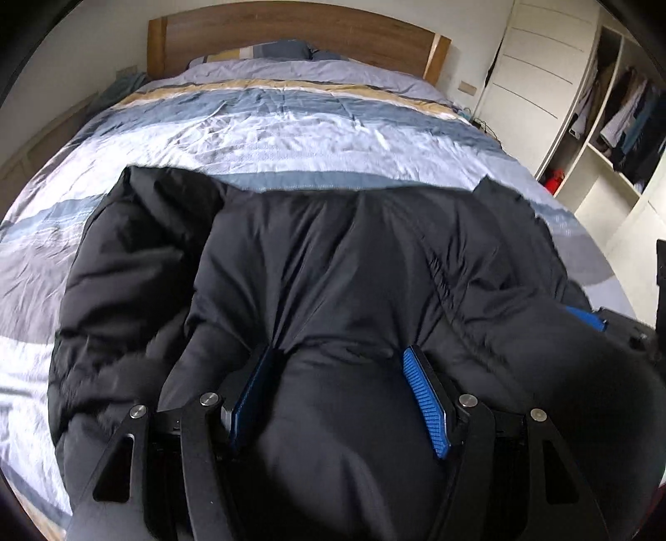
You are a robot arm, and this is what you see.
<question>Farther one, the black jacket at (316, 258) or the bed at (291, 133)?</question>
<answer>The bed is deeper.</answer>
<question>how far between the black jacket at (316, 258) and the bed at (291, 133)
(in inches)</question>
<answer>The distance is about 17.1 in.</answer>
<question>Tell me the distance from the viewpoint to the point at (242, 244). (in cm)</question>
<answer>Looks like 12.5 cm.</answer>
